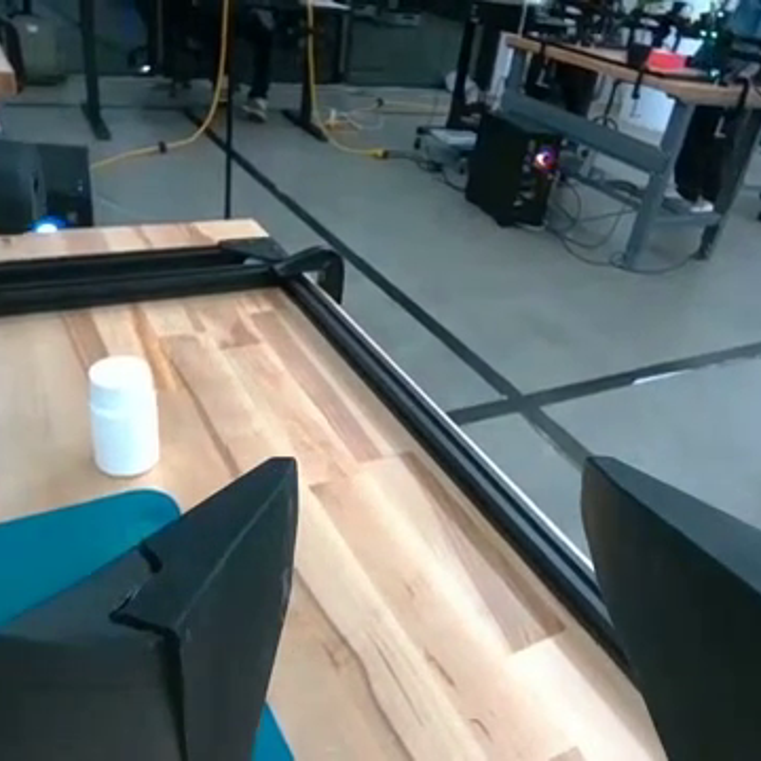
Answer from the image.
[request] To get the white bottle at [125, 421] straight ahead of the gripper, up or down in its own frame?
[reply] You'd move down.
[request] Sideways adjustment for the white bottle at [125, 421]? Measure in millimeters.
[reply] It comes to 174 mm to the left.
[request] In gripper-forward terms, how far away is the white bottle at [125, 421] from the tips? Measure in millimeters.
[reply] Close to 289 mm.
